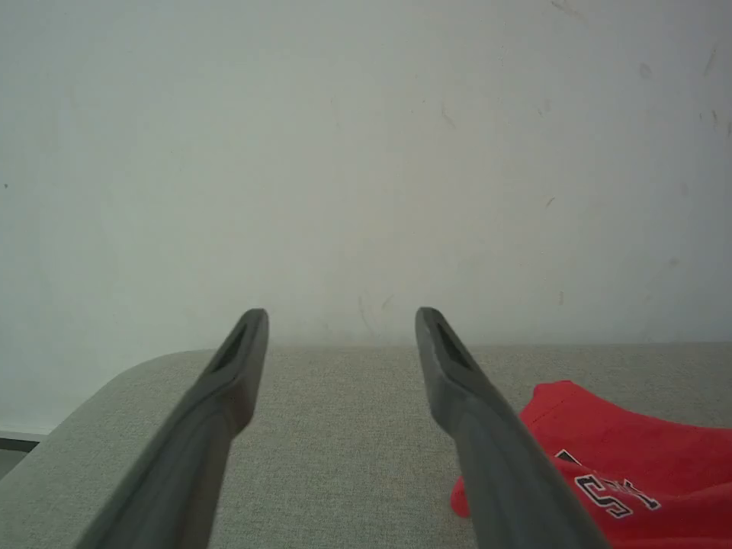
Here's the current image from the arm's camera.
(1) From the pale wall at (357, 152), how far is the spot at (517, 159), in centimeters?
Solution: approximately 16.1 centimeters
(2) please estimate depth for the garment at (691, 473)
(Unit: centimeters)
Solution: approximately 22.2 centimeters
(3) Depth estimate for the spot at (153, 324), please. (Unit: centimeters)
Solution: approximately 52.6 centimeters
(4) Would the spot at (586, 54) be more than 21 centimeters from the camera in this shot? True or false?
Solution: true
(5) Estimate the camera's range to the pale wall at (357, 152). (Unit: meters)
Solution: approximately 0.384 meters
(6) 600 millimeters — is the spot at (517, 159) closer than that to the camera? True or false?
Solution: true
